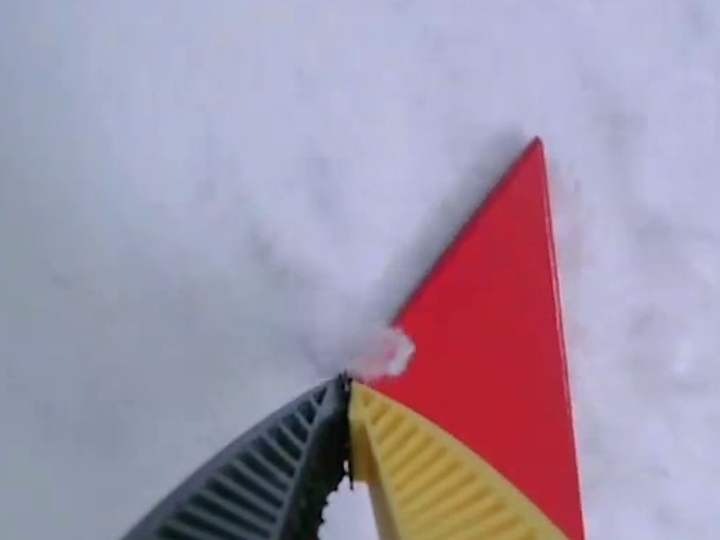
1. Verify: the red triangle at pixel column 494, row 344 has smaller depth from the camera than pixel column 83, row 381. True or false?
true
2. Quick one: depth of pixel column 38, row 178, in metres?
0.145 metres
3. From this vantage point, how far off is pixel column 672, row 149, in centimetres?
12.7 centimetres
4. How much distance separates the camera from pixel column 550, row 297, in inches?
5.2 inches
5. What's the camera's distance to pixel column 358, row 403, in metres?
0.121 metres
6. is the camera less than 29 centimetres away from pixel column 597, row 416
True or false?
true
